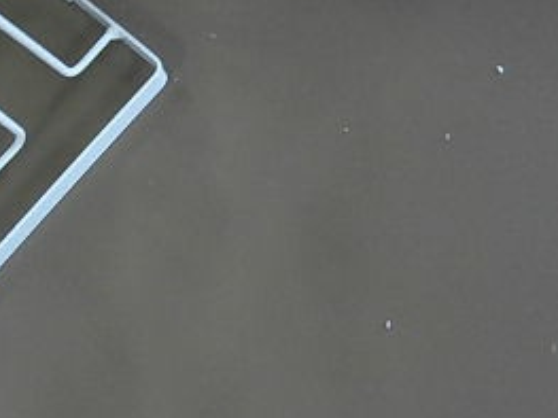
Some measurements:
What's the distance from my viewpoint to the point at (495, 327)?
A. 60.8cm B. 34.3cm
-> B.
Depth estimate for the point at (539, 368), please.
A. 34.0cm B. 24.2cm
-> A.
Compute the depth of the point at (554, 41) in camera coordinates.
A. 70.3cm B. 36.3cm
-> B.
From this vantage point, how far off is the point at (467, 126)?
A. 35.8cm B. 17.9cm
-> A.
What is the distance between the camera and the point at (493, 266)?
A. 17.8cm B. 34.7cm
-> B.
